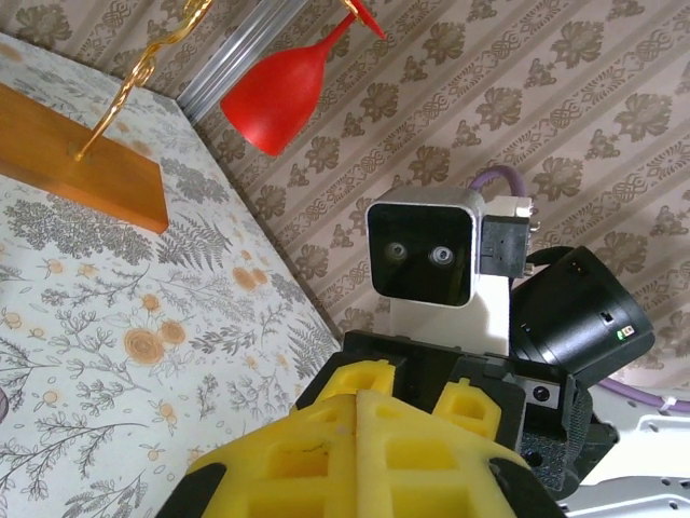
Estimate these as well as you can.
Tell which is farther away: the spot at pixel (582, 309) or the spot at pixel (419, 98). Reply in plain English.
The spot at pixel (419, 98), I'd say.
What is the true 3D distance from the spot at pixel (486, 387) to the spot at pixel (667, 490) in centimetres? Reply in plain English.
The distance is about 32.0 centimeters.
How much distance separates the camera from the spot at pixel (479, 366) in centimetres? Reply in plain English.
Its depth is about 15.2 centimeters.
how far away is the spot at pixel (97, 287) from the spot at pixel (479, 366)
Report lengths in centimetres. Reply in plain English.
About 37.6 centimeters.
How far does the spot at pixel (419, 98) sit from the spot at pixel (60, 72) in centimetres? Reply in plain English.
My estimate is 52.3 centimeters.
